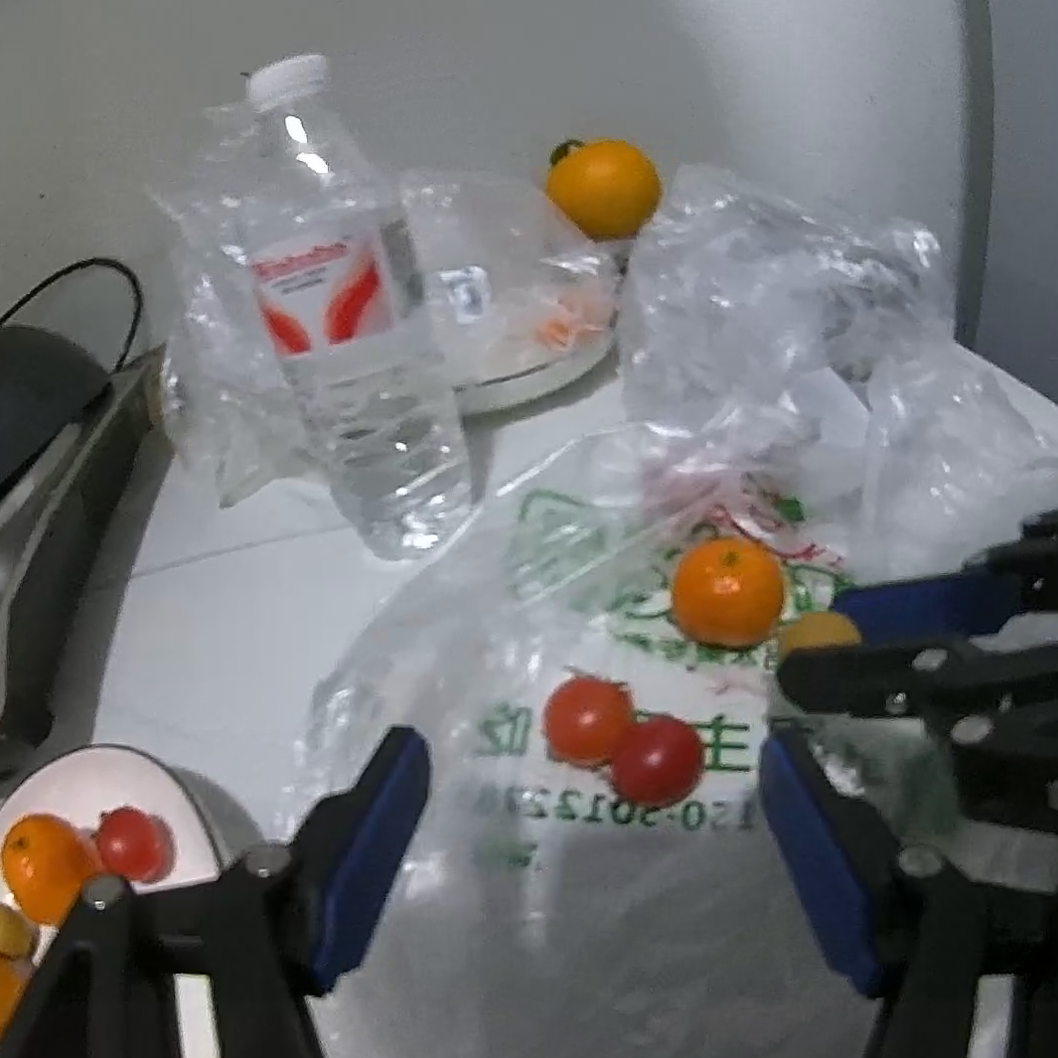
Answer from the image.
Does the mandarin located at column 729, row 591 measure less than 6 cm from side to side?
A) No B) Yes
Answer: B)
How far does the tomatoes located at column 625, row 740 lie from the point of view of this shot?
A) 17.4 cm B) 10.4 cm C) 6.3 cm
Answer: A)
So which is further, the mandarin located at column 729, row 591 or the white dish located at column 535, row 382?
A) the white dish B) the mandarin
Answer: A)
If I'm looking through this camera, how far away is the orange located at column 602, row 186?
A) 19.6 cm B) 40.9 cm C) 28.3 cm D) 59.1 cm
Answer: B)
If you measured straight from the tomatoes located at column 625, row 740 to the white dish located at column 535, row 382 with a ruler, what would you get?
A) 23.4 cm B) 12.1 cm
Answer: A)
